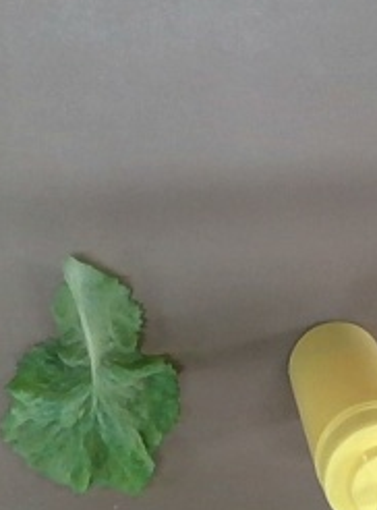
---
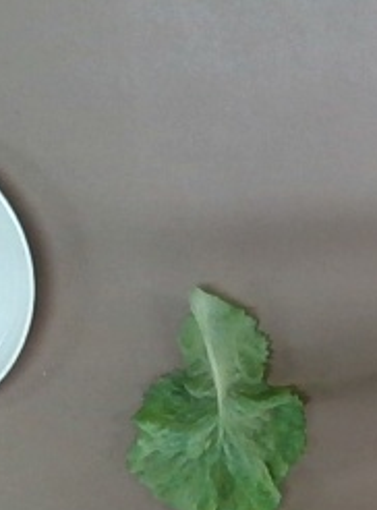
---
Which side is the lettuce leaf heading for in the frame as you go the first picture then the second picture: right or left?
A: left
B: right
B: right
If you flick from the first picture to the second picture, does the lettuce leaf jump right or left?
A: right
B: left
A: right
